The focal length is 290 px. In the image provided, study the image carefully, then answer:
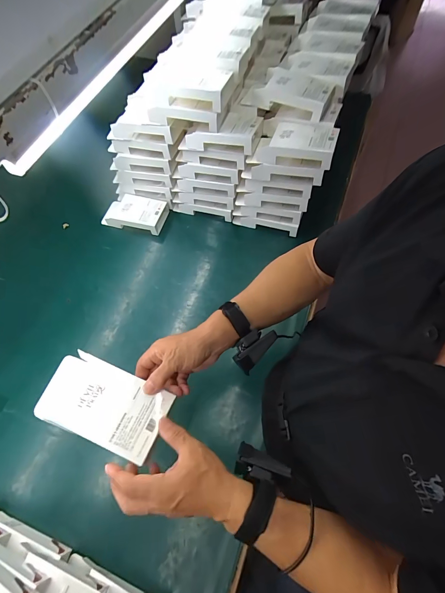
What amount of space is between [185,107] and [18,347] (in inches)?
26.84

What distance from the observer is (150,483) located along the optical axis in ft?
1.104

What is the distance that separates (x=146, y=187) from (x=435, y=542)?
86.9 centimetres

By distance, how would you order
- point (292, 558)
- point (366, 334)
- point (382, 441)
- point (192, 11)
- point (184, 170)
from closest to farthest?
point (382, 441)
point (366, 334)
point (292, 558)
point (184, 170)
point (192, 11)

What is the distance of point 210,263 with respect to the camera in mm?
793

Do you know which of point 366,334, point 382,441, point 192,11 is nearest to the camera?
point 382,441

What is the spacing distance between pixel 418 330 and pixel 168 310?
597 millimetres

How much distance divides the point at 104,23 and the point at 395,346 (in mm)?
552

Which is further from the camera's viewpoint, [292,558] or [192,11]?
[192,11]

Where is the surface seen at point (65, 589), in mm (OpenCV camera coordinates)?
(-240, 448, 439)

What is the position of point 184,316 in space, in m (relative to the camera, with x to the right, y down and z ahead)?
(-0.098, 0.050, 0.729)

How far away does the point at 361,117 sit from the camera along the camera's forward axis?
111.6 centimetres

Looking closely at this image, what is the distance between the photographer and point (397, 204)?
288 mm

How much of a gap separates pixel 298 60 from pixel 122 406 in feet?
2.828

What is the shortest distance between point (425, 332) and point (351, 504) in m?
0.176

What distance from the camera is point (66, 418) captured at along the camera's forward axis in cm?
38.7

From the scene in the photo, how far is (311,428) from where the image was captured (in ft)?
1.083

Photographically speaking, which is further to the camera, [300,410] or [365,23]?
[365,23]

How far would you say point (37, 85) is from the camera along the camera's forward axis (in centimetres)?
34.2

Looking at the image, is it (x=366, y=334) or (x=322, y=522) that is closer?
(x=366, y=334)

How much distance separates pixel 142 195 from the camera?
0.846m

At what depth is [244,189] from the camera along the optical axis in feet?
2.433

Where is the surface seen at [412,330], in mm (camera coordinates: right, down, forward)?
(144, 26, 218)
